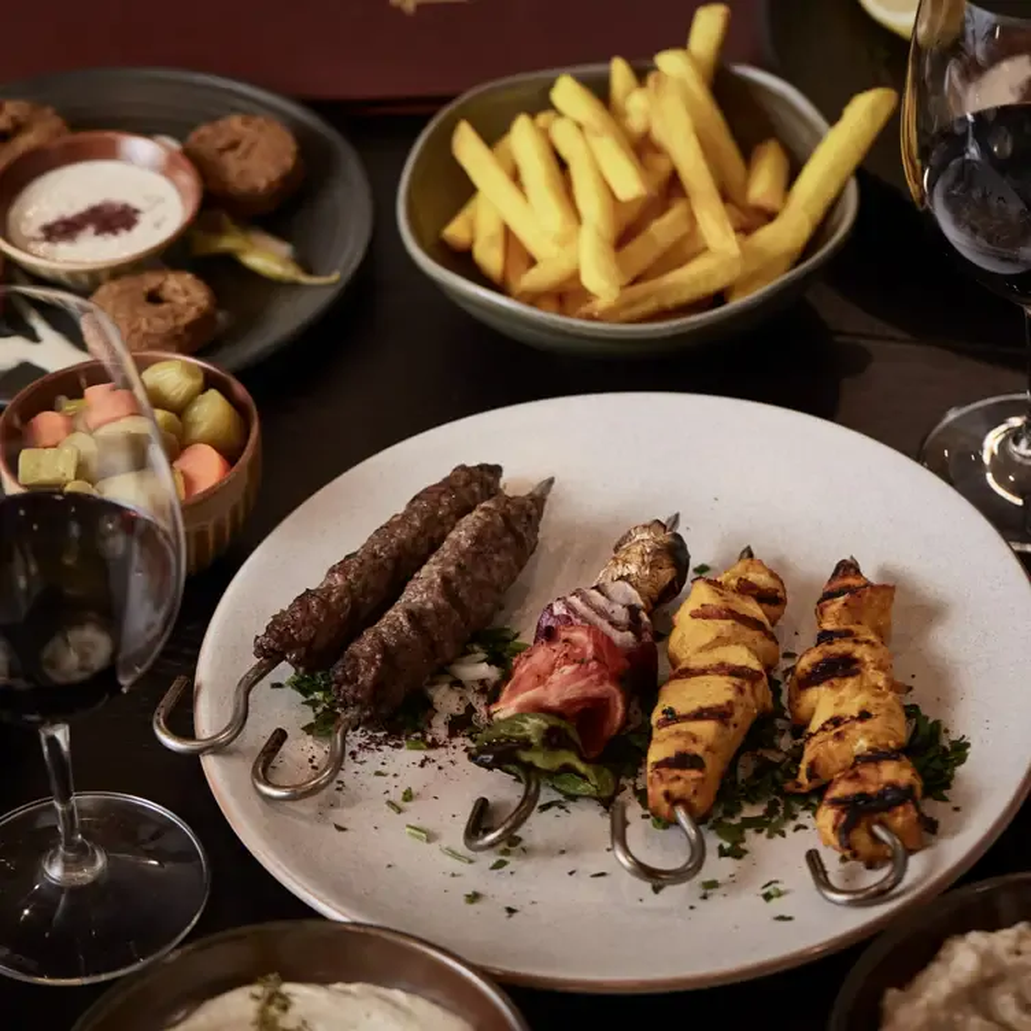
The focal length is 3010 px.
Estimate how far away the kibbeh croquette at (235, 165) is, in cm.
129.8
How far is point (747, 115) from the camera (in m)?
1.242
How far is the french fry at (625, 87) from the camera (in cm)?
125.1
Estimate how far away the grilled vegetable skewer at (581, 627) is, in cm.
103.9
